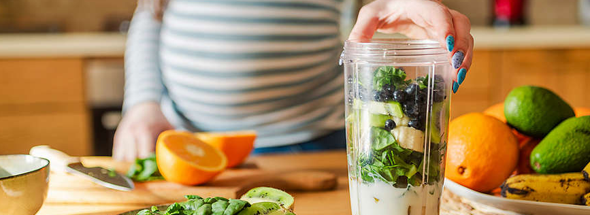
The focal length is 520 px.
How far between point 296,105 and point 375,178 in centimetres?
61

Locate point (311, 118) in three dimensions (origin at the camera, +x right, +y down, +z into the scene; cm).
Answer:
(3, 2, 110)

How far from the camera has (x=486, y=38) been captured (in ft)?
7.16

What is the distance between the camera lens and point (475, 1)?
284cm

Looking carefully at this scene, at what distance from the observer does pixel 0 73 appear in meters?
2.00

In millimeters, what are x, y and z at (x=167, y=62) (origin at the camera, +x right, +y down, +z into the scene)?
(-268, -95, 1096)

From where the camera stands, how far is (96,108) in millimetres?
2075

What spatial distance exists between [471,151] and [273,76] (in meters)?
0.54

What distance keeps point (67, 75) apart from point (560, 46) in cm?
202

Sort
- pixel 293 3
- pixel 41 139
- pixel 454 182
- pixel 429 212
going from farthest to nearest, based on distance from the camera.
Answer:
pixel 41 139
pixel 293 3
pixel 454 182
pixel 429 212

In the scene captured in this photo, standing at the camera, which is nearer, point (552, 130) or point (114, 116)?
point (552, 130)

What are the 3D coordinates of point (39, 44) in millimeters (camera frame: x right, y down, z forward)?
(-997, -246, 2028)

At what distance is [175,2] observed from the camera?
109cm

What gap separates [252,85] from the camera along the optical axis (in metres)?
1.05

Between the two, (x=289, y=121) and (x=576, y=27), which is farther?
(x=576, y=27)

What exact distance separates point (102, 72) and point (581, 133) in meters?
1.82

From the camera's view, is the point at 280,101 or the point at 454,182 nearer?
the point at 454,182

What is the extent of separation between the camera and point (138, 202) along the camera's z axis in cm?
65

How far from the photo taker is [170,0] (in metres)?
1.15

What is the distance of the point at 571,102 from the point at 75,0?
7.78 feet

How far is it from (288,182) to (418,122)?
276 millimetres

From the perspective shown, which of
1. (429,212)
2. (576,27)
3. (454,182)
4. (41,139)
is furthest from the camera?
(576,27)

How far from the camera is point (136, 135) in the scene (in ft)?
3.07
